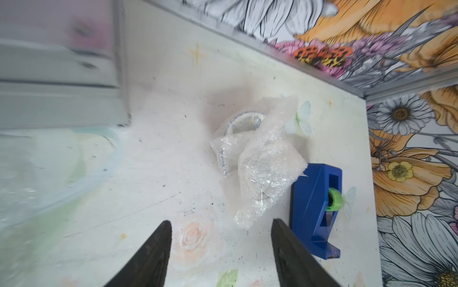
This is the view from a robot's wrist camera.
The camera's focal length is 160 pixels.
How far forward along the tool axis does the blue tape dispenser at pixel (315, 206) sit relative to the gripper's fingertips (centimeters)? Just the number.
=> 13.6
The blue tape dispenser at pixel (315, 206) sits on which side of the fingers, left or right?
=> right
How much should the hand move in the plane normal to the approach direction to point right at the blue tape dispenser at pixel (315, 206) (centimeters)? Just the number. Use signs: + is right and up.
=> [15.7, -13.3]
